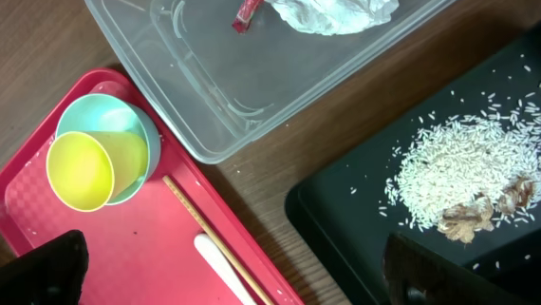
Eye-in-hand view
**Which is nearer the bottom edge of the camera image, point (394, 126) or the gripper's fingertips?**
the gripper's fingertips

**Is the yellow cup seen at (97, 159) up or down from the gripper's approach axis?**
down

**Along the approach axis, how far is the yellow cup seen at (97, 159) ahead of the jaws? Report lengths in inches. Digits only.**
7.9

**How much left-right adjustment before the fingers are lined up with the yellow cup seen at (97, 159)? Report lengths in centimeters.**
left by 14.1

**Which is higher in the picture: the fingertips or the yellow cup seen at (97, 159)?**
the yellow cup seen at (97, 159)

